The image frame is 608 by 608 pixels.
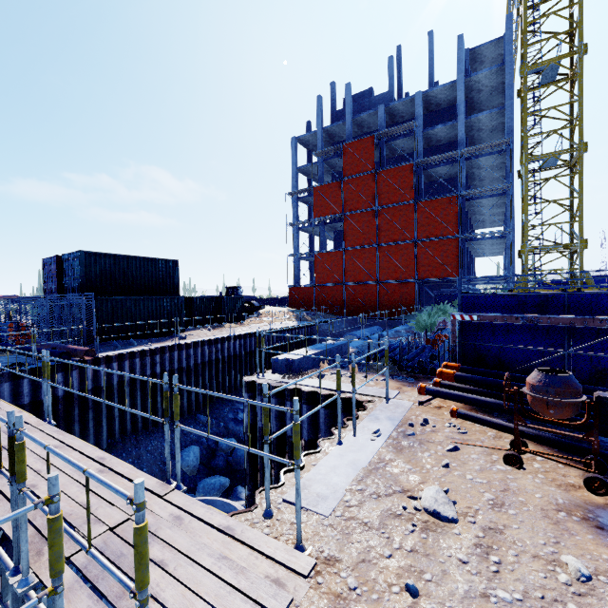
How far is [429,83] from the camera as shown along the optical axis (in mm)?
38812

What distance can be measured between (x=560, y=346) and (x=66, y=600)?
7879 millimetres

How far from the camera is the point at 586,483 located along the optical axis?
353 cm

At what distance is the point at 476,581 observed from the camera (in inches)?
97.4

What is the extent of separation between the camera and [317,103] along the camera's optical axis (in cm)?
3847

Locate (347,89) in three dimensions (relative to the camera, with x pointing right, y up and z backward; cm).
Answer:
(516, 2559, -3631)

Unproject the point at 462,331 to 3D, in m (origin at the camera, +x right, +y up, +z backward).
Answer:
(3.80, -0.65, -7.31)

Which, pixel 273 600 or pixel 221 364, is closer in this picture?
pixel 273 600

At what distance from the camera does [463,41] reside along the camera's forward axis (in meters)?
29.8

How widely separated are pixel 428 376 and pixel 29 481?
28.1 ft

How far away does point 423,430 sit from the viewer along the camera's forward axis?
5230 mm

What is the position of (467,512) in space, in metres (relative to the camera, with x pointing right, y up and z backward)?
(1.74, -2.21, -3.22)

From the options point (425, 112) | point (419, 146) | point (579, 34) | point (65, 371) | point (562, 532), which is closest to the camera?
point (562, 532)

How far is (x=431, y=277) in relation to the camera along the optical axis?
3012 cm

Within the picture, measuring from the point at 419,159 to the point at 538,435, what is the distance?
1328 inches

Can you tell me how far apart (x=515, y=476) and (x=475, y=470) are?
439mm

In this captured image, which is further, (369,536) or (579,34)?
(579,34)

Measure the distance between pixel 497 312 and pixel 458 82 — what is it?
34.0m

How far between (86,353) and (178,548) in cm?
1276

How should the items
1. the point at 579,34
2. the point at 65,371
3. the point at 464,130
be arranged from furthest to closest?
the point at 464,130, the point at 579,34, the point at 65,371

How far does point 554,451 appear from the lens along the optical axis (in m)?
4.47

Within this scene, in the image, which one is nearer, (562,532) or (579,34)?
(562,532)

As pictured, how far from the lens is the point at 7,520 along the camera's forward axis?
58.9 inches
